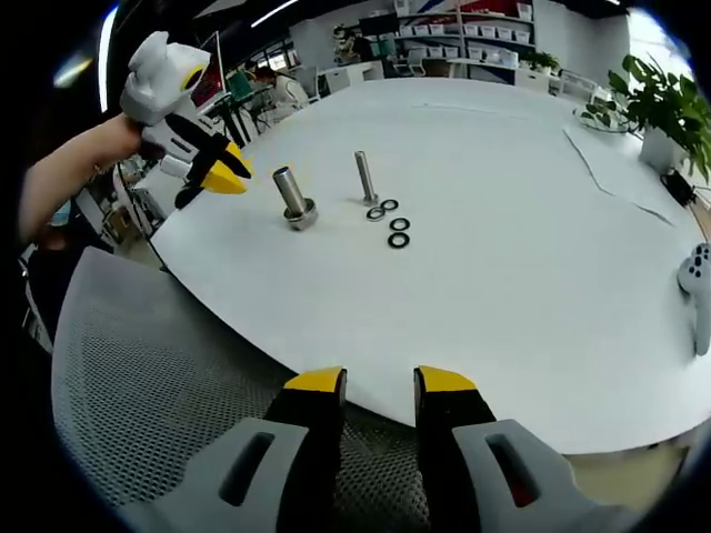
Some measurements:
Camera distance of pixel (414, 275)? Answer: 18.0 centimeters.
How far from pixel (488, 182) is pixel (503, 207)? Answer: 4.6 centimeters.
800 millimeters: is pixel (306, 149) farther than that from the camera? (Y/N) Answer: N.
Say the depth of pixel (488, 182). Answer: 23.6 centimeters.
